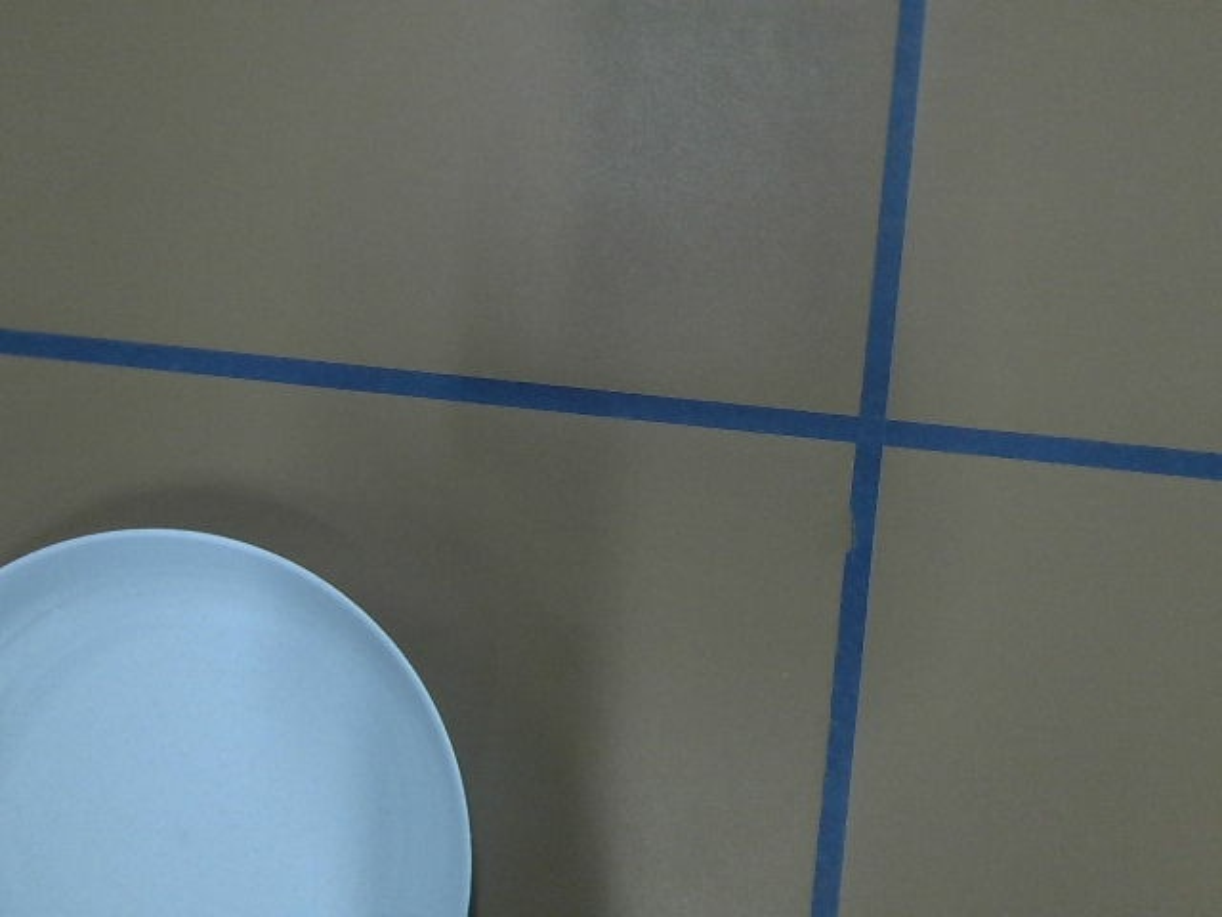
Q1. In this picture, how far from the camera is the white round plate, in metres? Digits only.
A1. 0.331

